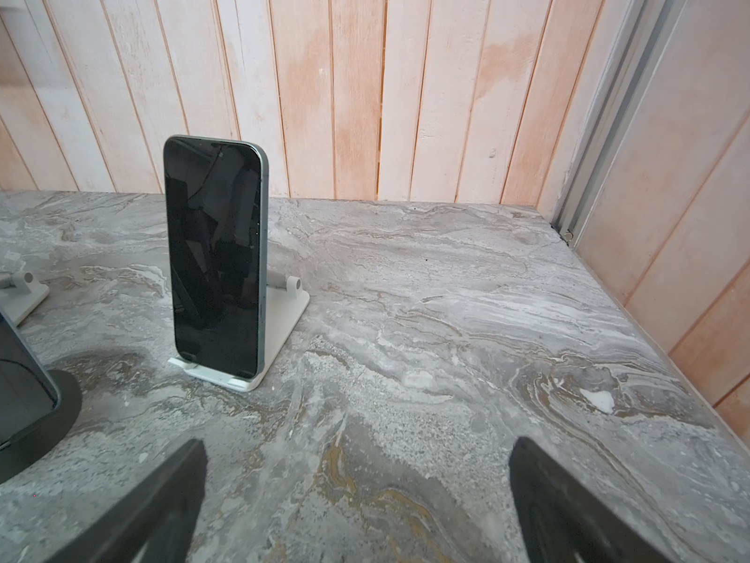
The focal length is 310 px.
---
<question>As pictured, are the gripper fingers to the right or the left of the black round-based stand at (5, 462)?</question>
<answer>right</answer>
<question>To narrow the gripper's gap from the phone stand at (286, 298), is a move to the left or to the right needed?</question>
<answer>left</answer>
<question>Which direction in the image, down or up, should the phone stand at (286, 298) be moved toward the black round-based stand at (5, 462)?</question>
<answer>down</answer>
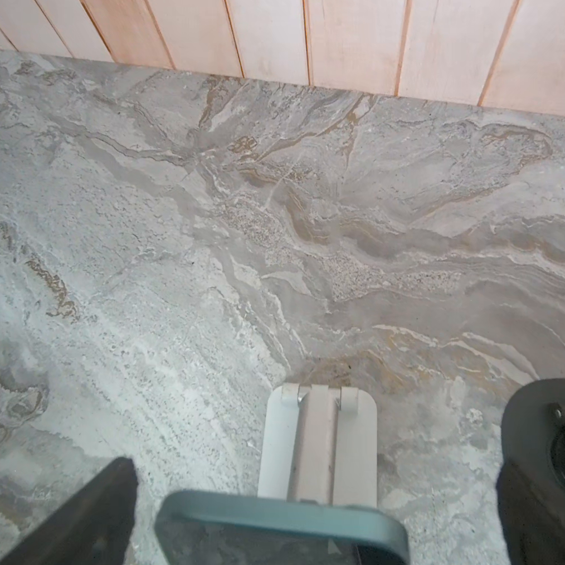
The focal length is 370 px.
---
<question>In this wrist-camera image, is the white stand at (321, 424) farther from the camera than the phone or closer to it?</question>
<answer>farther</answer>
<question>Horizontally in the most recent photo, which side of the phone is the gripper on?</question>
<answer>right</answer>
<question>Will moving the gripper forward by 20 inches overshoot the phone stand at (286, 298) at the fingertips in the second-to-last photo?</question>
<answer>Yes</answer>
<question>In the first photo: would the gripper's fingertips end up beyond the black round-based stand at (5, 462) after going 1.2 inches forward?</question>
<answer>No</answer>
